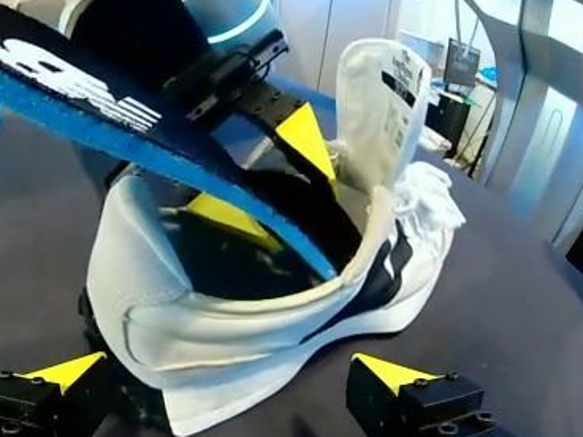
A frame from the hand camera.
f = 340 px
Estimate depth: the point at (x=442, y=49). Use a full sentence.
The camera's distance to the point at (x=442, y=49) comes out to 96.6 inches.
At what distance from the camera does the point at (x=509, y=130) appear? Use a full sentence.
The image puts the point at (x=509, y=130) at a depth of 26.3 inches.
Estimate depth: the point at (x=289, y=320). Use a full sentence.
The depth of the point at (x=289, y=320) is 5.0 inches.
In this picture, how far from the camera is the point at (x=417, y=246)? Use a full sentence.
The point at (x=417, y=246) is at a depth of 8.2 inches.
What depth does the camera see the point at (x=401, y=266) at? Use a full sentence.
The distance between the lens and the point at (x=401, y=266) is 7.7 inches.
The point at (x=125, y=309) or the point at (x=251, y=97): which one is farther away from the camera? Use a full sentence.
Checking the point at (x=125, y=309) against the point at (x=251, y=97), the farther from the camera turns out to be the point at (x=251, y=97).
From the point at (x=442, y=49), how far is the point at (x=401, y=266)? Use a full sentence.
A straight line from the point at (x=442, y=49) to the point at (x=401, y=266) would be 118.2 inches long.
